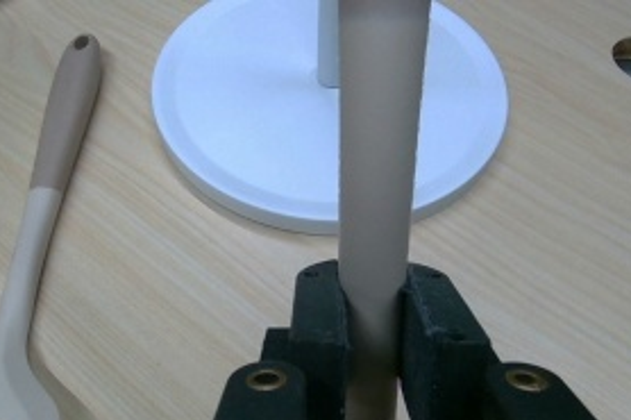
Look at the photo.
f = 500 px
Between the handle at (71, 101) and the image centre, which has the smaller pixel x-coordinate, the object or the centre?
the object
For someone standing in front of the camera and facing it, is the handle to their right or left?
right
